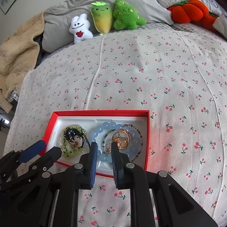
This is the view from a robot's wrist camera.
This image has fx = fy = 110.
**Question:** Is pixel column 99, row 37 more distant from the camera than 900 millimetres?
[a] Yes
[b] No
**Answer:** [b] No

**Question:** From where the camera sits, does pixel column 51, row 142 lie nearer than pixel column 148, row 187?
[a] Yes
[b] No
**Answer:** [b] No

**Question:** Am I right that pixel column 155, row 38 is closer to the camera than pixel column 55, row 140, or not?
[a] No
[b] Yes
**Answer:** [a] No

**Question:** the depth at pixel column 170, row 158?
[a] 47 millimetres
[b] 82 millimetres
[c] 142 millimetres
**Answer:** [c] 142 millimetres

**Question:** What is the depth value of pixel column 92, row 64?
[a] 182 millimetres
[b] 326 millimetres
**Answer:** [b] 326 millimetres

